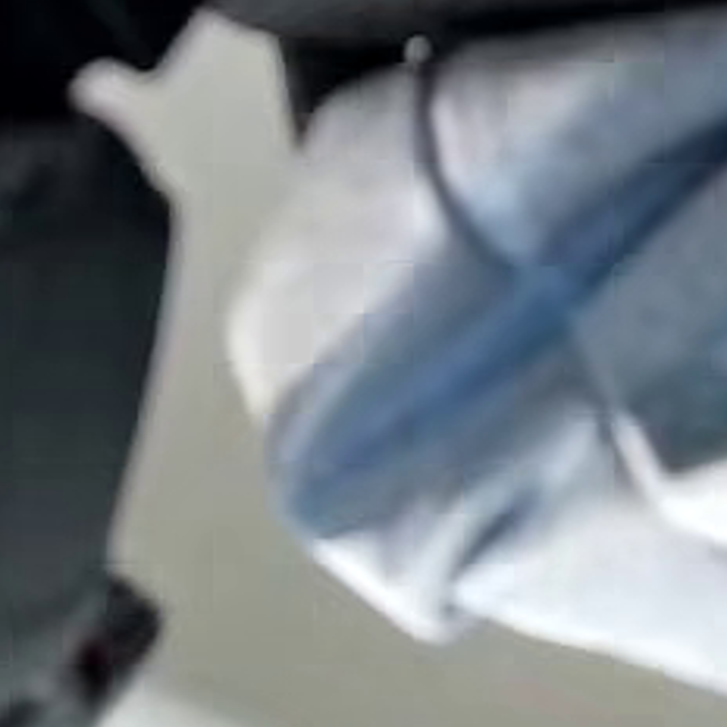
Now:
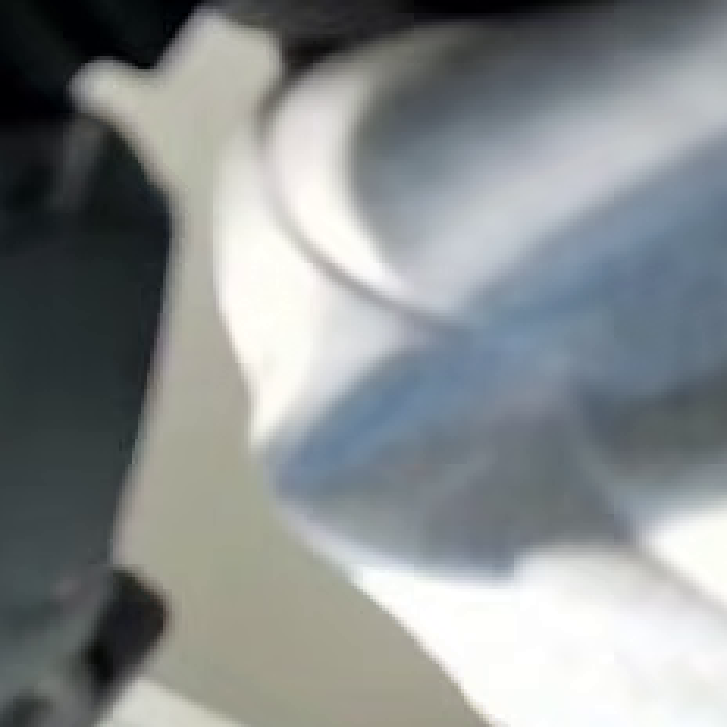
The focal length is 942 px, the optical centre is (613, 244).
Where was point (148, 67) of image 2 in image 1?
on the gripper
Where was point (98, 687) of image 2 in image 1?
on the gripper
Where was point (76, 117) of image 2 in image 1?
on the gripper
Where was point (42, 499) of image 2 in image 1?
on the gripper
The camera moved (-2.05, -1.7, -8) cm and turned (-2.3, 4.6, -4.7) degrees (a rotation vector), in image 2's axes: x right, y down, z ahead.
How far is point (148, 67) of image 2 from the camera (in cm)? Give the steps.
In image 1: it moves with the camera, so can't triangulate
Depth ≈ 6.2 cm
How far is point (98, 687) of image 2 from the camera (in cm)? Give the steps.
In image 1: it moves with the camera, so can't triangulate
Depth ≈ 8.3 cm
